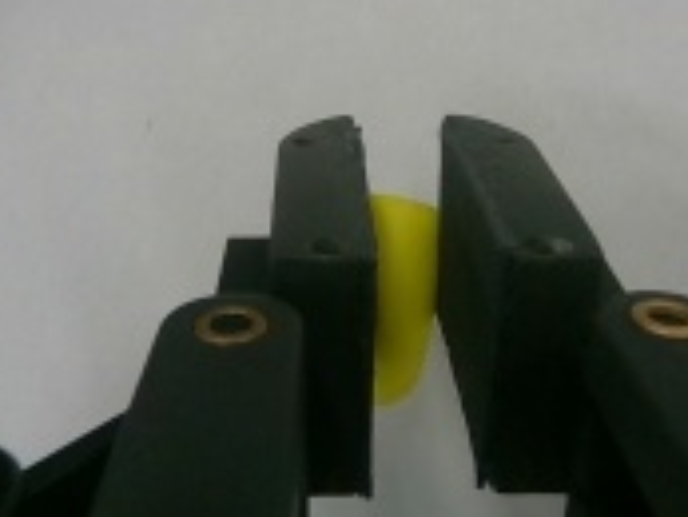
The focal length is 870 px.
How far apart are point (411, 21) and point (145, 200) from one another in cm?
5.6

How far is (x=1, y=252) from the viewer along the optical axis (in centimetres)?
16.2

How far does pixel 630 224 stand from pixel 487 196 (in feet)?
0.13

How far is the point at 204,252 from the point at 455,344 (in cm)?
6.1

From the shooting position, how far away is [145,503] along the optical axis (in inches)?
2.21

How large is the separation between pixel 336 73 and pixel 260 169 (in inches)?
0.82

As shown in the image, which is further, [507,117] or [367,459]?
[507,117]

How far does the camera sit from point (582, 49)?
0.13m

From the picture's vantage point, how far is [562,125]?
0.418 ft

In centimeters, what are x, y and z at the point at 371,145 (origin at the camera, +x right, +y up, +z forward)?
(0.4, 1.8, 13.9)

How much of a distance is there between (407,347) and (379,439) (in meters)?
0.02

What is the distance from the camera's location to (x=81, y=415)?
0.14 m

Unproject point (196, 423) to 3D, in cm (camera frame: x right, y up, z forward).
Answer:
(-1.1, -1.2, 6.3)

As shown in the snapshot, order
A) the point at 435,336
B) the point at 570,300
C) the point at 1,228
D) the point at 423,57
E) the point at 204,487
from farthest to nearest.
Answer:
the point at 1,228, the point at 423,57, the point at 435,336, the point at 570,300, the point at 204,487

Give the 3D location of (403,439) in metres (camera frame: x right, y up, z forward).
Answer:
(0.008, -0.025, 0.119)

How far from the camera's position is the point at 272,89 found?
15.0cm

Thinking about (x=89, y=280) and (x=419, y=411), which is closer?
(x=419, y=411)

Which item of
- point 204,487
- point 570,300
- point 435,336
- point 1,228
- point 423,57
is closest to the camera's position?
point 204,487

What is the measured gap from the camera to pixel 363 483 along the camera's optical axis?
8.6cm

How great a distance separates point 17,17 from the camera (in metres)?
0.18

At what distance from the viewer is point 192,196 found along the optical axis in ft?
0.49

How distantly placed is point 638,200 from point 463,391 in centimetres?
4.5

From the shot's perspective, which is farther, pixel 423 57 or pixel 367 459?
pixel 423 57
